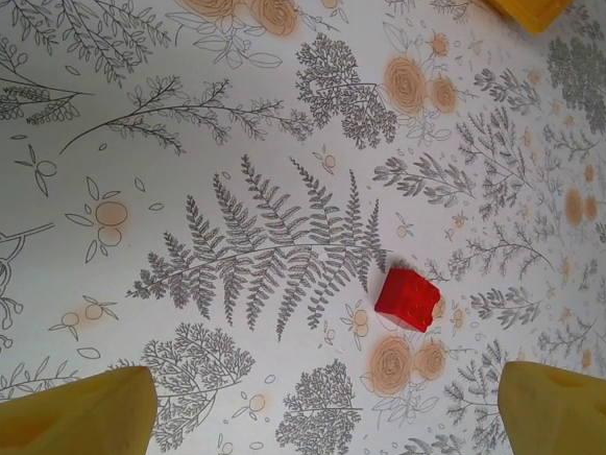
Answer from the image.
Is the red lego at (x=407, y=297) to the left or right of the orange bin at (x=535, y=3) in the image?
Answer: Left.
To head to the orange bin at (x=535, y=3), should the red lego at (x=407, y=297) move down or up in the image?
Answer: Up.
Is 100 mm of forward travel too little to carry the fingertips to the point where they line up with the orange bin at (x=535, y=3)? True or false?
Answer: True.
